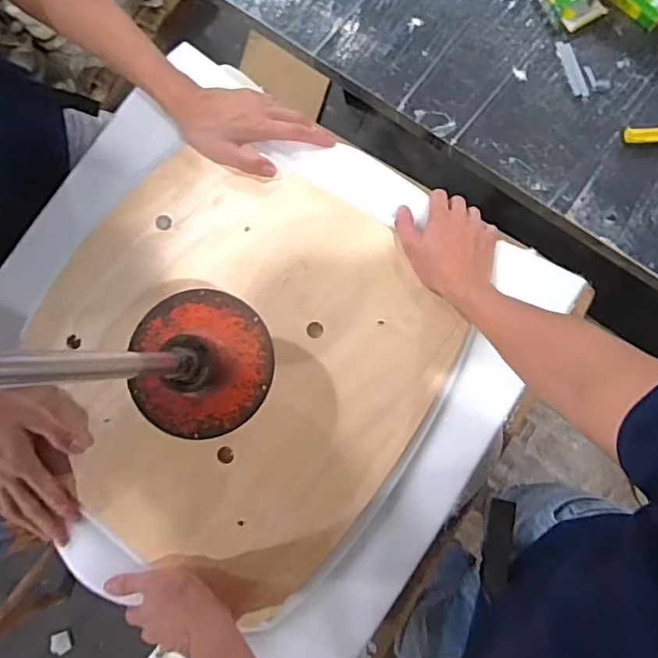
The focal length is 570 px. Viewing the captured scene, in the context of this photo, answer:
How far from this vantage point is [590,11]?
94.4cm

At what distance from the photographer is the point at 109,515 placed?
694 mm

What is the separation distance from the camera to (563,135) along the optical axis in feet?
3.13

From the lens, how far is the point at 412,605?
72.0 cm

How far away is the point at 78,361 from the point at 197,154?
1.039ft

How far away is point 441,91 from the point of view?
3.220ft

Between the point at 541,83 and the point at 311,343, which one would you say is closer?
the point at 311,343

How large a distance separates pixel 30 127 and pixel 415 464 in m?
0.63

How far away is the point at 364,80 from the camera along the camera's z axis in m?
0.99

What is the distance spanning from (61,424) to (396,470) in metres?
0.39

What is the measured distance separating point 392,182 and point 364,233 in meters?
0.07

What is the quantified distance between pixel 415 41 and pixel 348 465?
2.514 feet

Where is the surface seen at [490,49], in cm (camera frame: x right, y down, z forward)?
(29.0, -50.4, 97.4)

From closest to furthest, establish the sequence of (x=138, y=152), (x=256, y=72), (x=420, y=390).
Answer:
(x=420, y=390)
(x=138, y=152)
(x=256, y=72)

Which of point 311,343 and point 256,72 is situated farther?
point 256,72

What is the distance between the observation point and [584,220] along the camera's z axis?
0.94m

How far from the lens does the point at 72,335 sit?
2.244ft

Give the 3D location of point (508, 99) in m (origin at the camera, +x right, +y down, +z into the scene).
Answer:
(0.319, -0.407, 0.962)

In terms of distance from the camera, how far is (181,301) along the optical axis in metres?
0.59

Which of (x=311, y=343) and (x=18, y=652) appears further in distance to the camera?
(x=18, y=652)

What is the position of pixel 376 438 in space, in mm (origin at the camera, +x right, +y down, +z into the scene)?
(55, 122, 649)

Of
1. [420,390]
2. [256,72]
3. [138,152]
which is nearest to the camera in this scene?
[420,390]

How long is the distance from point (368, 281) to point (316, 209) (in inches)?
4.23
